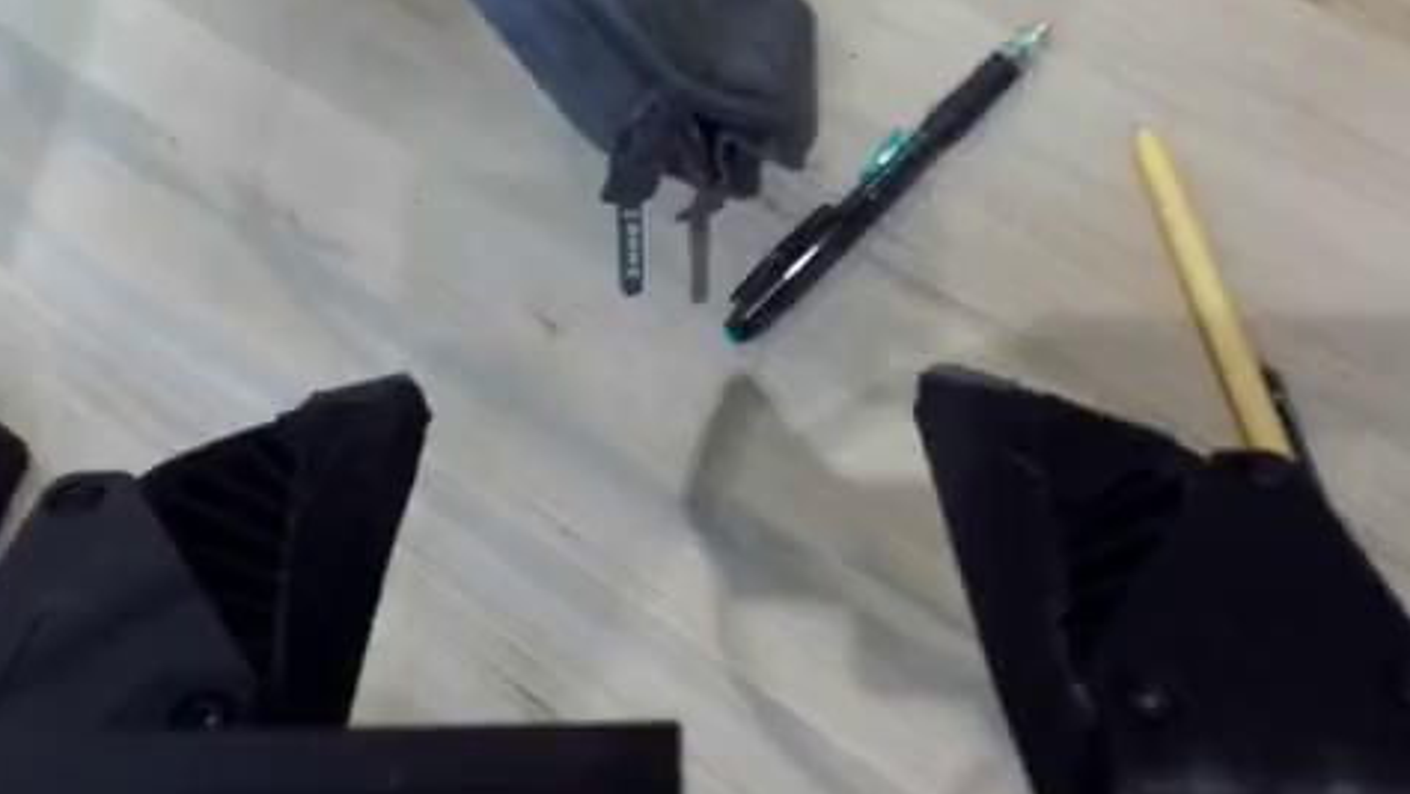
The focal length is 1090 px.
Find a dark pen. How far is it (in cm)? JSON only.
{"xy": [873, 182], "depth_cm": 35.9}
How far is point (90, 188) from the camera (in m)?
0.46
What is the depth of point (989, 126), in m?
0.36
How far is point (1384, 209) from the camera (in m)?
0.33
